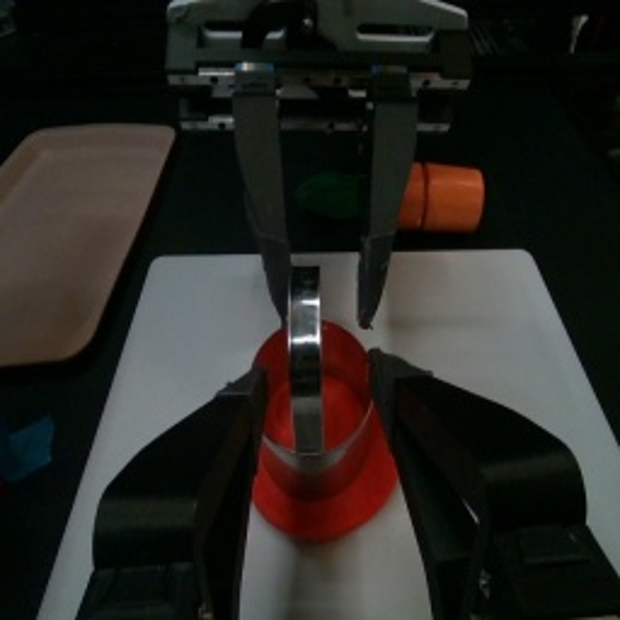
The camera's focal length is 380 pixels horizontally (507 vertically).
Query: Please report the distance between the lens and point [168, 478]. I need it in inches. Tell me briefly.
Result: About 3.0 inches.
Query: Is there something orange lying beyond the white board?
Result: Yes, an orange object is lying beyond the board.
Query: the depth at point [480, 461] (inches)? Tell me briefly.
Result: I'd say 2.9 inches.
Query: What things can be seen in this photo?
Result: There is a white board, a red round object with a shiny metal band, a tan tray, an orange and green object, a scrap of blue material, and two sets of gripper fingers.
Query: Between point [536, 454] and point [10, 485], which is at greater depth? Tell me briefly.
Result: I'd go with point [10, 485].
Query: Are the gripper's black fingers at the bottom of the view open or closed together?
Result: The black fingers are apart, with a gap between them.
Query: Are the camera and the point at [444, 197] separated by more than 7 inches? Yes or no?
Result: yes
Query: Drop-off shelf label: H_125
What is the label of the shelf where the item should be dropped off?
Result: H_125
